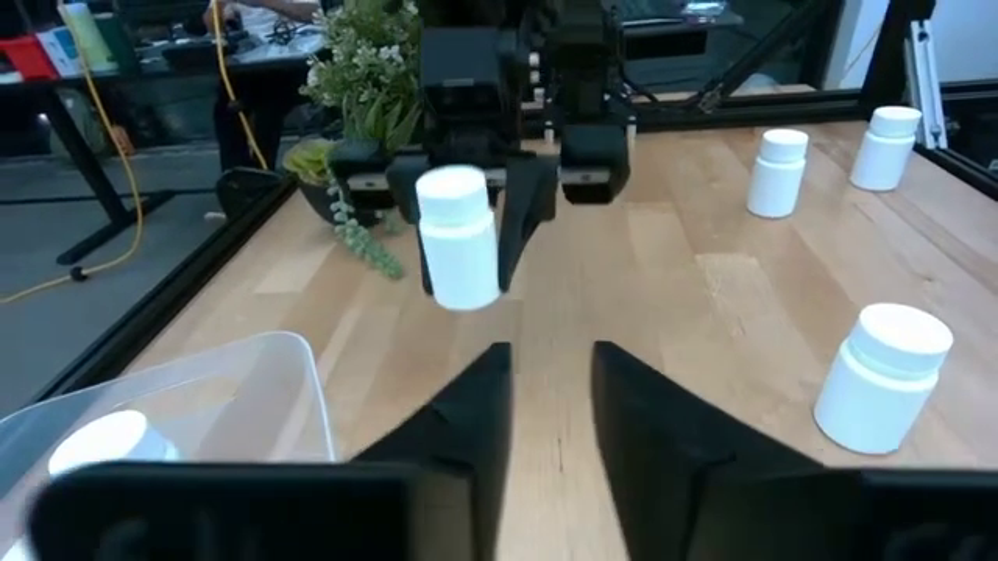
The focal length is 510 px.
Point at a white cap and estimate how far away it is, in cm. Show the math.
Position in the image: (452, 194)
Edges: (418, 200), (486, 191)
Size in pixels = √((486 - 418)² + (200 - 191)²) = 69 px
Physical size ≈ 3.5 cm
Depth = focal length × physical size / size in pixels = 510 × 3.5 / 69 = 25.9 cm
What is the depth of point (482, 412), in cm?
7.4
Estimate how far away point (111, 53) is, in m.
1.82
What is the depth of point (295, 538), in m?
0.04
